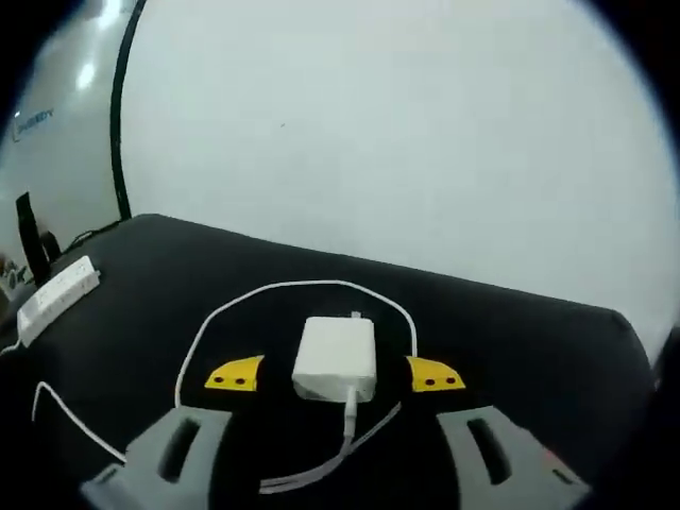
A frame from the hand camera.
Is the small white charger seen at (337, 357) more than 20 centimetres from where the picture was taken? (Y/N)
N
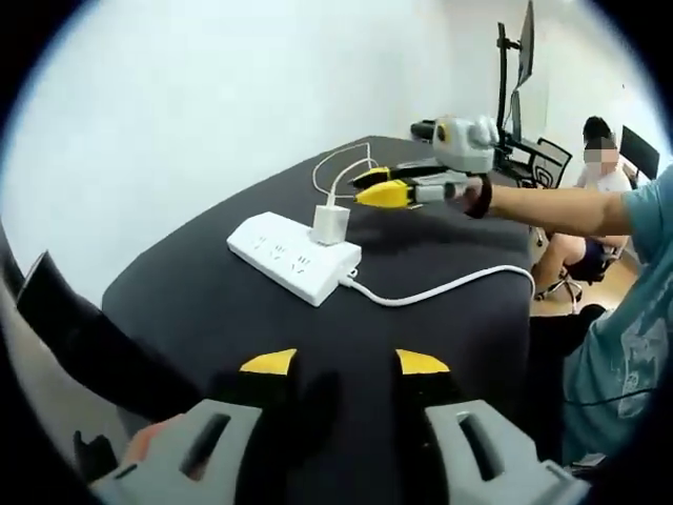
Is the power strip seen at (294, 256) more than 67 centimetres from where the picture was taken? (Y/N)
N
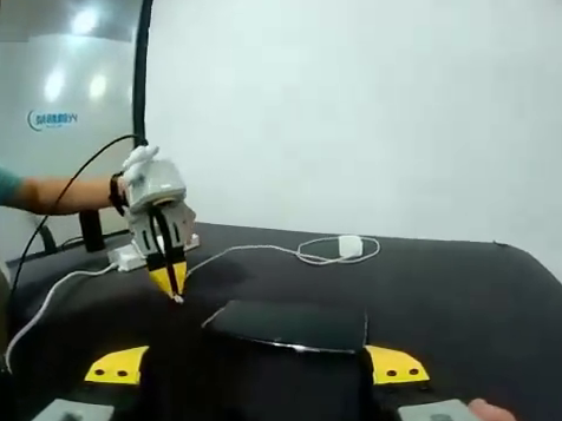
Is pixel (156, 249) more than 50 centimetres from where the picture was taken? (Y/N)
N
